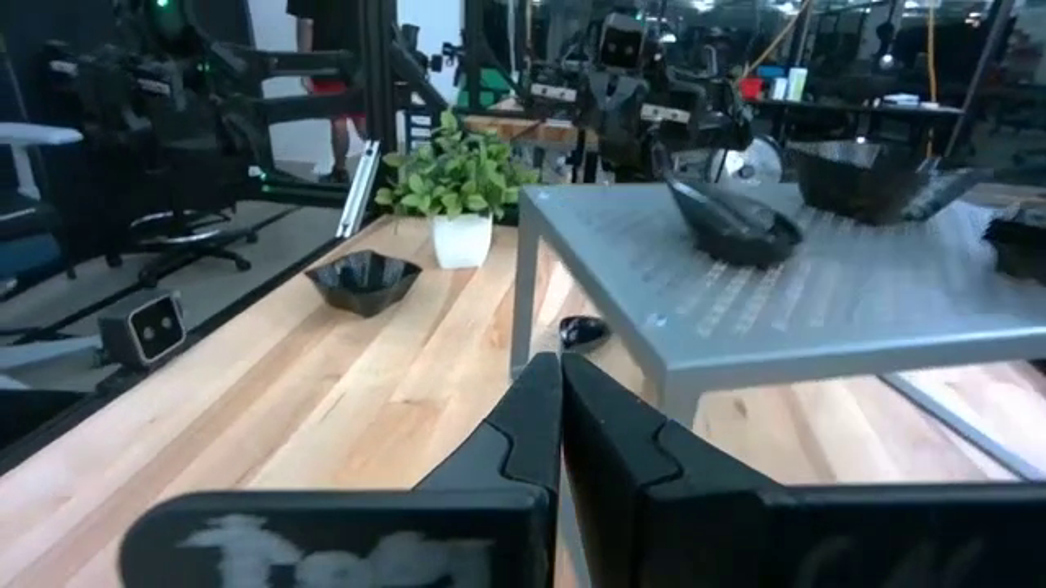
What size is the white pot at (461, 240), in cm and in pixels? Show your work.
True size ≈ 6.4 cm
Opposite edges: (433, 241), (491, 241)
Size in the image = 491 - 433 = 58 px
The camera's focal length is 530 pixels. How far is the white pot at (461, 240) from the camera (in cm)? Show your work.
Depth = focal length × true size / size in the image = 530 × 6.4 / 58 = 58.5 cm
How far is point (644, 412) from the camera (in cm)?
7.7
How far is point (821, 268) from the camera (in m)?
0.250
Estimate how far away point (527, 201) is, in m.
0.343
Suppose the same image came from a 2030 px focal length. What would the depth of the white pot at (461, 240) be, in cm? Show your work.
Depth = focal length × true size / size in the image = 2030 × 6.4 / 58 = 224.0 cm
